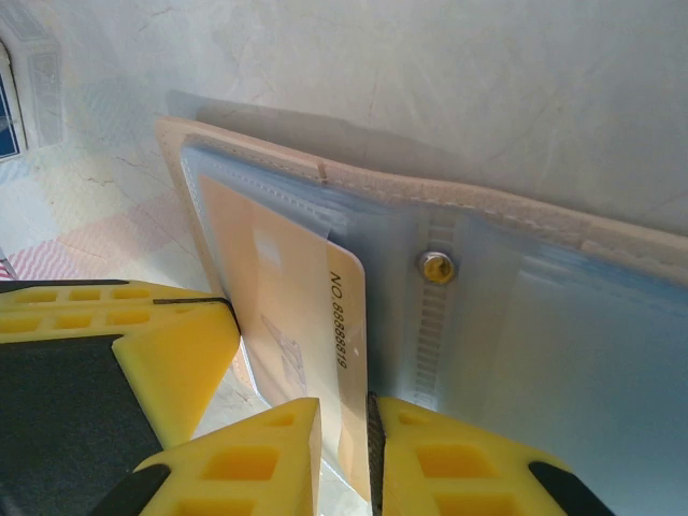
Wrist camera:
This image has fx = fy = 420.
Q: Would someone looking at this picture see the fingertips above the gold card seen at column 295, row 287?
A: No.
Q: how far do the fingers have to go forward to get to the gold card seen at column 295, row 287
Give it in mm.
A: 16 millimetres.
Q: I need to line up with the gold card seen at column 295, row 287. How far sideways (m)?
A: 0.012 metres left.
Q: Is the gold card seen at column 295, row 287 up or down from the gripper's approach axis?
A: Up.
